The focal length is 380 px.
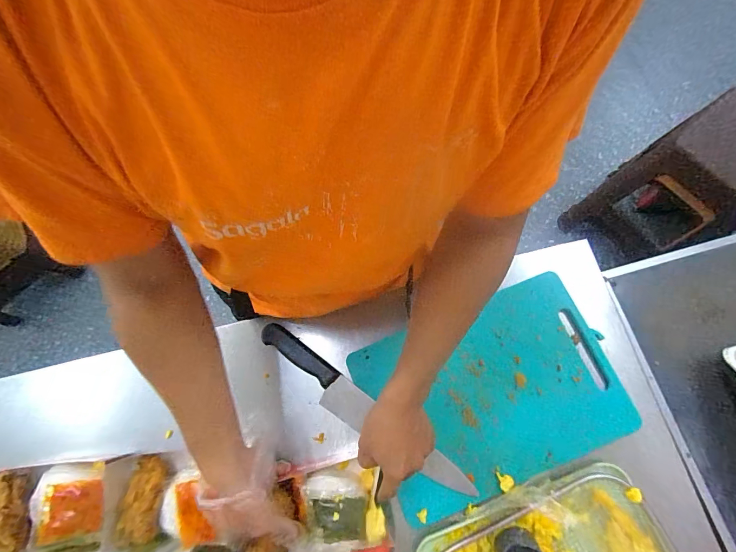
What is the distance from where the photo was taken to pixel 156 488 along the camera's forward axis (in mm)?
482

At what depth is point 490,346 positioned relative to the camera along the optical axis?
554mm

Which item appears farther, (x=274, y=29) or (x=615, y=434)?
(x=615, y=434)

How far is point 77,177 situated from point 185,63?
0.108 meters

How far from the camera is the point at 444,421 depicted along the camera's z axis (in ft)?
1.739

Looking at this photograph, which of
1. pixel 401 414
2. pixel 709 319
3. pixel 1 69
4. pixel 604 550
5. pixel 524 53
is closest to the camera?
pixel 1 69

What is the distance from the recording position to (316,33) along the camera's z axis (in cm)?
17.5

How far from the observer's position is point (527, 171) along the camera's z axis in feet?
1.004

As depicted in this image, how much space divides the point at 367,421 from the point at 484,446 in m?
0.186

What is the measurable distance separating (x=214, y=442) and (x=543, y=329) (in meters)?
0.463

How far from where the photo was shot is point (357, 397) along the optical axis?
0.549 meters

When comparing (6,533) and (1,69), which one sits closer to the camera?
(1,69)

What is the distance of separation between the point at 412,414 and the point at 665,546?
36.4 centimetres

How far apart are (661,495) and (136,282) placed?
69.3cm

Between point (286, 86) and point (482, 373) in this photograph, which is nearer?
point (286, 86)

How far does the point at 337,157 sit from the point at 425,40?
0.077 meters

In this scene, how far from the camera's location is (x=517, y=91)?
0.231m

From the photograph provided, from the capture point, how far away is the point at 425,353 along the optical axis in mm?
411

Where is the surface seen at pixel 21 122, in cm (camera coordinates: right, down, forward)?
(-17.1, -7.6, 18.5)

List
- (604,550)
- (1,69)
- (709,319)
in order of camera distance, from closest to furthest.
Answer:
(1,69)
(604,550)
(709,319)

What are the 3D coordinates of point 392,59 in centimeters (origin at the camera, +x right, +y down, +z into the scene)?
(1.2, -10.9, 19.0)

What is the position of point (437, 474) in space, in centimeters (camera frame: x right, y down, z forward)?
(9.4, 27.1, 51.2)

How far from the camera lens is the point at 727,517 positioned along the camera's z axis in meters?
0.505
